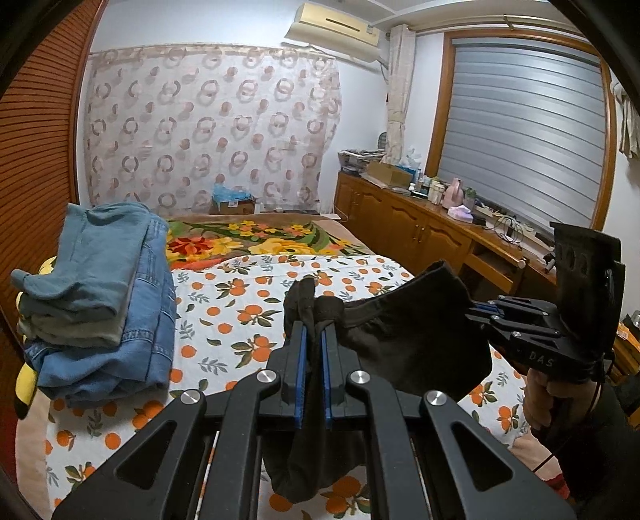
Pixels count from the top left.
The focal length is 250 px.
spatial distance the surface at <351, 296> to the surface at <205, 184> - 179.1 centimetres
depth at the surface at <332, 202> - 232.4 centimetres
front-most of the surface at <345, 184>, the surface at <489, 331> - The surface at <489, 331>
